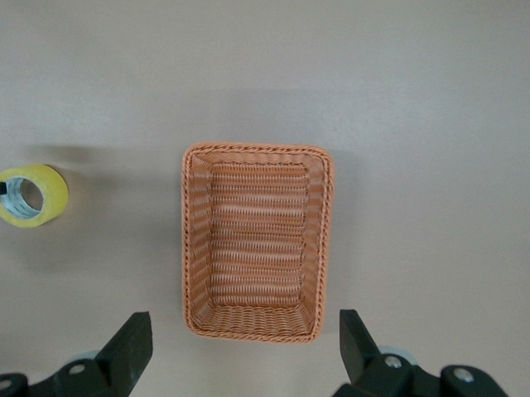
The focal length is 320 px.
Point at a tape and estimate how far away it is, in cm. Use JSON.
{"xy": [17, 211], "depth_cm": 58.5}
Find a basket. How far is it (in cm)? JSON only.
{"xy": [257, 200], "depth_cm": 57.8}
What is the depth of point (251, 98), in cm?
55.3
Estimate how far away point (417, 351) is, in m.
0.599
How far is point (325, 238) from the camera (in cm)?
51.7
